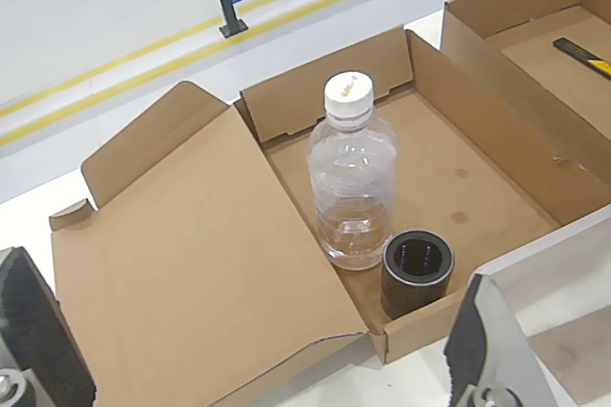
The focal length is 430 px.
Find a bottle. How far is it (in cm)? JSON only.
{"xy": [352, 145], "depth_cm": 29.2}
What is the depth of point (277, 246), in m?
0.36
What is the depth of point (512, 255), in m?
0.27
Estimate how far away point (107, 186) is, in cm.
50.2
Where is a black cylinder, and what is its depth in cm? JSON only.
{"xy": [415, 260], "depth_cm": 33.8}
